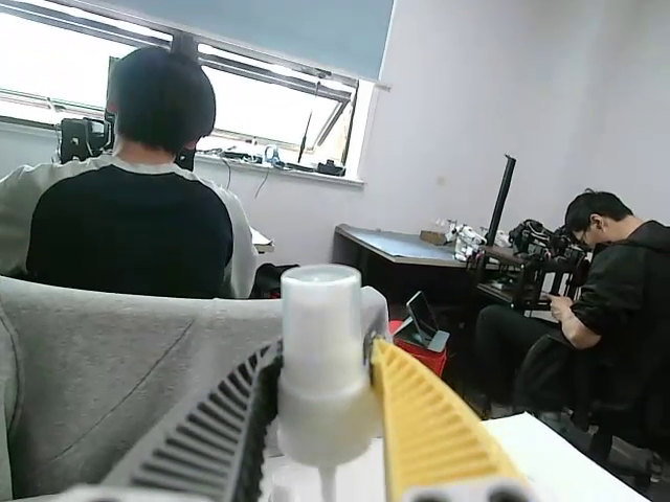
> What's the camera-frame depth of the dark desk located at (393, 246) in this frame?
It's 2381 mm away.
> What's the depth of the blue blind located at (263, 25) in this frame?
It's 2321 mm away.
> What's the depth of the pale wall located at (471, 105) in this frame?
It's 2861 mm away.
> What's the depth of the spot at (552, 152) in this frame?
It's 3092 mm away.
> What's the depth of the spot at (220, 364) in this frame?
It's 509 mm away.
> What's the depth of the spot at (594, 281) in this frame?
It's 1511 mm away.
